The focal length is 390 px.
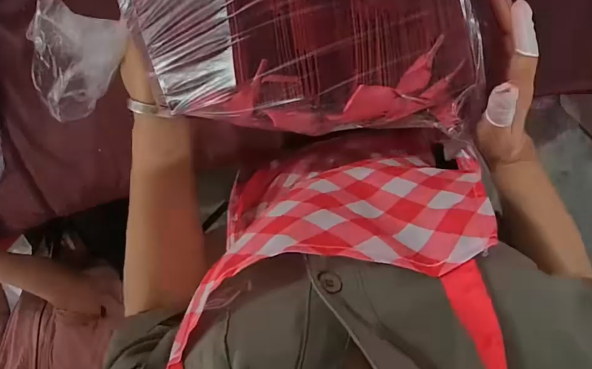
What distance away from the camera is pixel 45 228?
33.22 inches

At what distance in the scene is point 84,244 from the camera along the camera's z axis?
0.822 meters

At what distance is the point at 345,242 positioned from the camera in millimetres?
178

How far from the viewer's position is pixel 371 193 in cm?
23.9

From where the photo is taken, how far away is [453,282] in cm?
16.6

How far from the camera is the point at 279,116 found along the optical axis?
283 millimetres

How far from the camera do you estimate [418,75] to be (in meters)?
0.253

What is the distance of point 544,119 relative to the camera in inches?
46.11

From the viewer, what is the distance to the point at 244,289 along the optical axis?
194 mm

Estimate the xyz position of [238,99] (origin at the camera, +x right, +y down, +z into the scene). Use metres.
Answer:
(-0.042, -0.060, 0.266)
